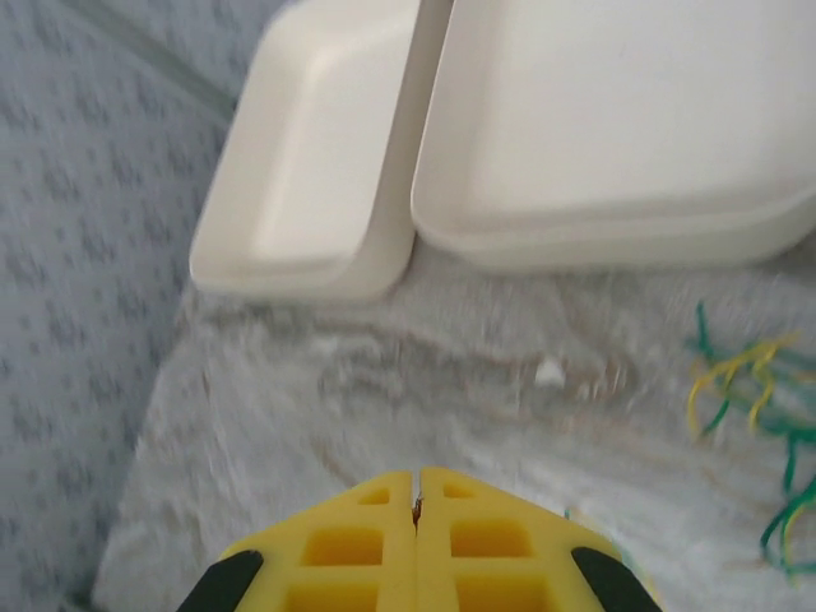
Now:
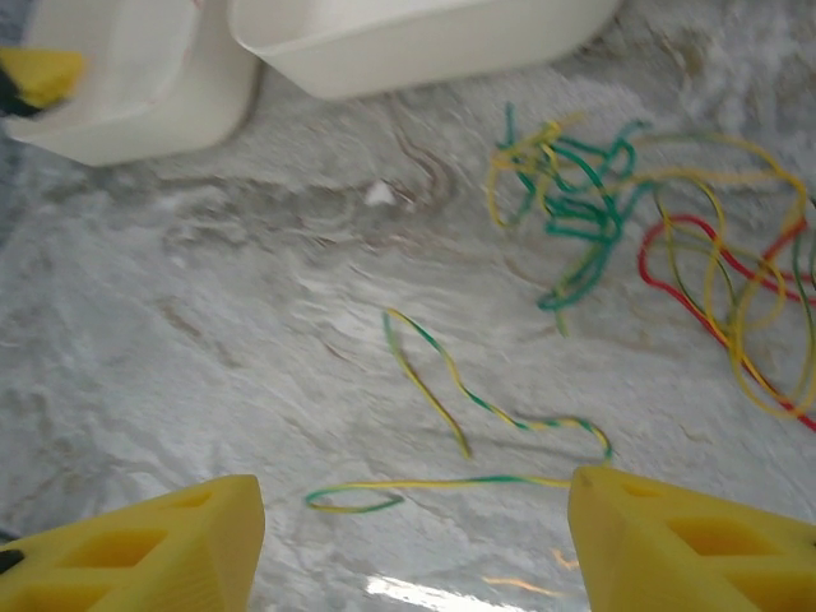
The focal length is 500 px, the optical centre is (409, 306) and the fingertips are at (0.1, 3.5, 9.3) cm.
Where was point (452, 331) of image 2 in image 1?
[640, 538]
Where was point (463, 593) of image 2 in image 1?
out of view
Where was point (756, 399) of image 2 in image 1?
out of view
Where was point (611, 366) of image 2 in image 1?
out of view
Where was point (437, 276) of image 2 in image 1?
[620, 473]
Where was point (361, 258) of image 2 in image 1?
[531, 437]
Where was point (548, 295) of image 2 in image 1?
[767, 527]
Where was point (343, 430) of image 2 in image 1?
out of view
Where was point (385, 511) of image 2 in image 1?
out of view
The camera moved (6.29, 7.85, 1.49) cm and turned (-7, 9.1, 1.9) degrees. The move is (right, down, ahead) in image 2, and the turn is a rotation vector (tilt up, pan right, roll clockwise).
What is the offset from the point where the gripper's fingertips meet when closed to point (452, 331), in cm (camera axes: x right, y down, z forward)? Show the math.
Match in image 1: (640, 538)
Lens distortion: small
With the camera's turn undone = (640, 538) rotated by (7, -9.1, -1.9) degrees = (547, 451)
Parallax in y = 451 - 331 = 120 px
Pixels from centre = 451 - 306 = 145 px
Depth = (focal length * move down - pixels from centre * move ahead) / parallax = (500 * 7.85 - 145 * 1.49) / 120 = (3925 - 216.05) / 120 = 3708.95 / 120 = 30.9 cm
Right of the camera = (x - centre x) * depth / focal length = (452 - 409) * 30.9 / 500 = 2.7 cm
Down from the camera = (y - centre y) * depth / focal length = (331 - 306) * 30.9 / 500 = 1.5 cm
From the fingertips = (right, down, depth) - fingertips = (2.7, 1.5, 30.9) - (0.1, 3.5, 9.3) = (2.6, -2.0, 21.6) cm
If I closed now, would that point be between the fingertips? no
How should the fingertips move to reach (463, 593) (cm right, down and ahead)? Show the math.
Match in image 1: out of view, so can't triangulate
Estimated depth ≈ 26.5 cm
Right of the camera ≈ 2.9 cm
Down from the camera ≈ 15.4 cm
From the fingertips = (right, down, depth) - fingertips = (2.9, 15.4, 26.5) - (0.1, 3.5, 9.3) = (2.8, 11.9, 17.2) cm
If I closed now, would that point be between the fingertips? no
